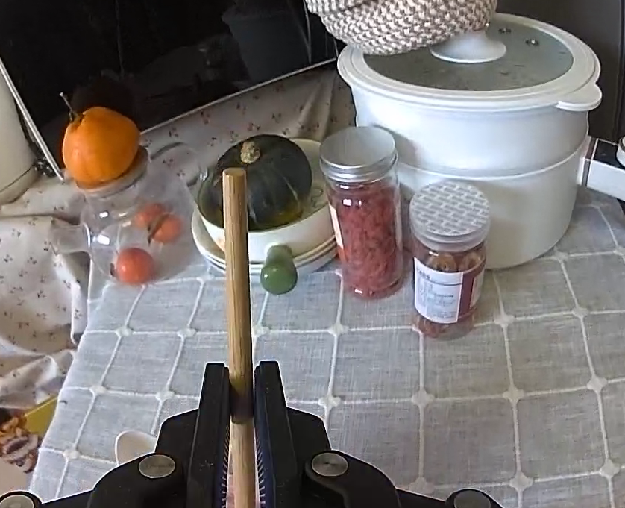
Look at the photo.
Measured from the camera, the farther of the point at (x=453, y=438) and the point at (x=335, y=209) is the point at (x=335, y=209).
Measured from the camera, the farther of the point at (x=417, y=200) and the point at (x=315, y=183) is the point at (x=315, y=183).
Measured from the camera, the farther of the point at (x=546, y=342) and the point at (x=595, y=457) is the point at (x=546, y=342).
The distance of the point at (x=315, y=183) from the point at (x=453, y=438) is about 10 inches.
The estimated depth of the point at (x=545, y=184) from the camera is 13 inches.
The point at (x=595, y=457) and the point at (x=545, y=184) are 8 inches apart.
